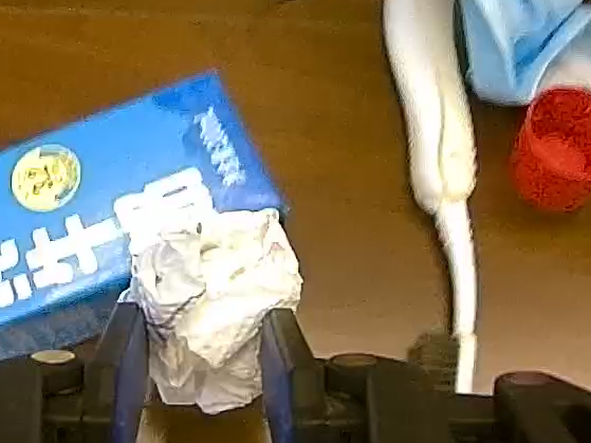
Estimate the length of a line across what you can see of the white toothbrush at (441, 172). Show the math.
Actual size ≈ 2.1 cm
Opposite edges: (410, 176), (476, 168)
Apparent size = √((476 - 410)² + (176 - 168)²) = 66 px
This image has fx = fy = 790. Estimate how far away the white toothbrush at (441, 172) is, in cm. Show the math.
Distance from the camera = focal length · actual size / apparent size = 790 · 2.1 / 66 = 25.1 cm
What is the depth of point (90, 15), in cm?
28.8
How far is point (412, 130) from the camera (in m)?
0.245
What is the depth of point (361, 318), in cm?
22.4
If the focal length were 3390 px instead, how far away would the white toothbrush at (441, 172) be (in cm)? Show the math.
Distance from the camera = focal length · actual size / apparent size = 3390 · 2.1 / 66 = 107.9 cm
